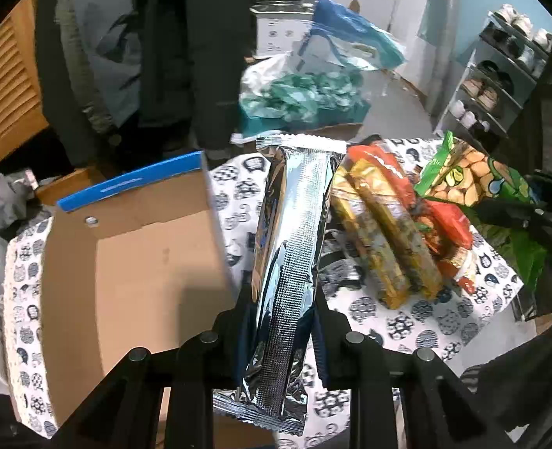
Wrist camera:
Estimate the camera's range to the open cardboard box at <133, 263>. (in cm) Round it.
about 30 cm
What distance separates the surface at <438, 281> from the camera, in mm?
about 286 mm
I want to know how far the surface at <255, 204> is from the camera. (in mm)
about 338 mm
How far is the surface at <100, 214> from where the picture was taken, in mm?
about 271 mm
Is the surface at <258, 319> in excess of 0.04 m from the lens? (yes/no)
yes
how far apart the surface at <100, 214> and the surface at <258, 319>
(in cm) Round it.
about 31 cm
